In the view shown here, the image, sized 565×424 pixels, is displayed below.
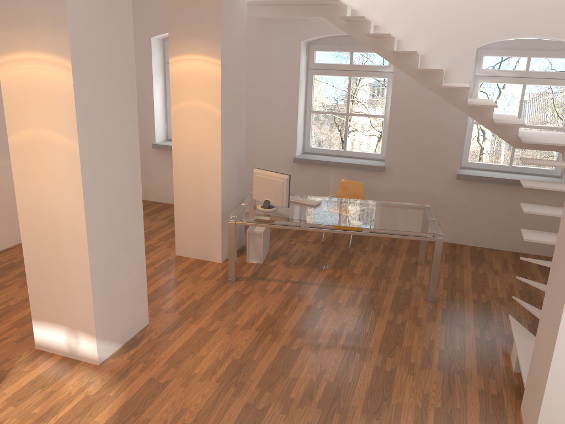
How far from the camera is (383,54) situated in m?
5.85

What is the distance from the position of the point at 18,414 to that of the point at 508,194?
592 centimetres

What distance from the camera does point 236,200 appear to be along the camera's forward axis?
6.11m

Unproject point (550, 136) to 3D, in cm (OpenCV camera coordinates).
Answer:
(311, -88, 567)

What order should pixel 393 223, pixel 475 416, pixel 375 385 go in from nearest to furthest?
pixel 475 416 → pixel 375 385 → pixel 393 223

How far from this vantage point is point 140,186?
4.13m

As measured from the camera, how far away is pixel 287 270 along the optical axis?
5763 millimetres

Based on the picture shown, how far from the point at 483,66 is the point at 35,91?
699 cm

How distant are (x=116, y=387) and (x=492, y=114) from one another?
4.82m

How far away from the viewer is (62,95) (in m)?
3.30

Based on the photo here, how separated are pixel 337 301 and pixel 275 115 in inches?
127

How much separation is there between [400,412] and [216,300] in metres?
2.22

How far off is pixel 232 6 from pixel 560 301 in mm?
4277

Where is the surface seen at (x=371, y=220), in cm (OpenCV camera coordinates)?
(95, 9, 527)

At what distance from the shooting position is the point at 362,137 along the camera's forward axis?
8.97 m

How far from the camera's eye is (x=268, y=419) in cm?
337

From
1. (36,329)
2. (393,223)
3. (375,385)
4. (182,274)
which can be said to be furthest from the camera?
(182,274)

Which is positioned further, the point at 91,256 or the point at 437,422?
the point at 91,256

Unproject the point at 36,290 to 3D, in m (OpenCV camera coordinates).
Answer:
(-1.96, 0.62, 3.89)

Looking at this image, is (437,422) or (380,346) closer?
(437,422)

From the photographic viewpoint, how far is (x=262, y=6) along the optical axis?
20.2ft

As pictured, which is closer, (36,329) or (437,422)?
(437,422)

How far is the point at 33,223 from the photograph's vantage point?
3710 millimetres
